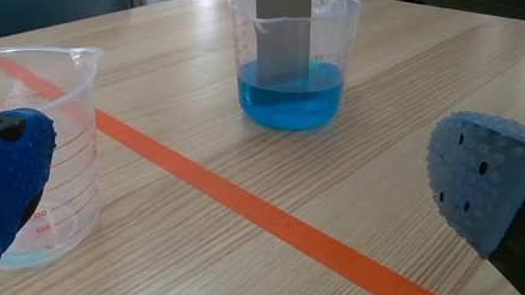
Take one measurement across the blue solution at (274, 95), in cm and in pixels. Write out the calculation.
True size ≈ 7.2 cm
Edge pixels: (239, 95), (339, 96)
Size in pixels = sqrt((339 - 239)^2 + (96 - 95)^2) = 100 px
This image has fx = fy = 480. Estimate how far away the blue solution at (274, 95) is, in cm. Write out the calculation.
Distance from the camera = focal length * true size / size in pixels = 480 * 7.2 / 100 = 34.6 cm
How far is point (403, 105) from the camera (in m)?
0.388
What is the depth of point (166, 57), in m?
0.513
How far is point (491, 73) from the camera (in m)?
0.446
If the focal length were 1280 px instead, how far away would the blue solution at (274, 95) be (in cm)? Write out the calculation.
Distance from the camera = focal length * true size / size in pixels = 1280 * 7.2 / 100 = 92.2 cm
